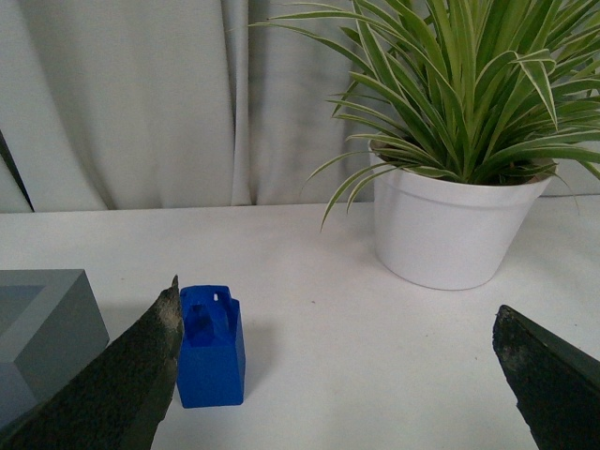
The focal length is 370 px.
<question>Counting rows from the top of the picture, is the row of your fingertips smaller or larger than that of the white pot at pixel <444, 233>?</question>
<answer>Larger</answer>
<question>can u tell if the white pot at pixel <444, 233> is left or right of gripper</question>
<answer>Right</answer>
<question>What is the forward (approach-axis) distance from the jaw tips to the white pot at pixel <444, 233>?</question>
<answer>0.236 meters</answer>
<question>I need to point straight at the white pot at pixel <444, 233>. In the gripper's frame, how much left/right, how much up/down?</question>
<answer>0.131 meters to the right, 0.115 meters down</answer>
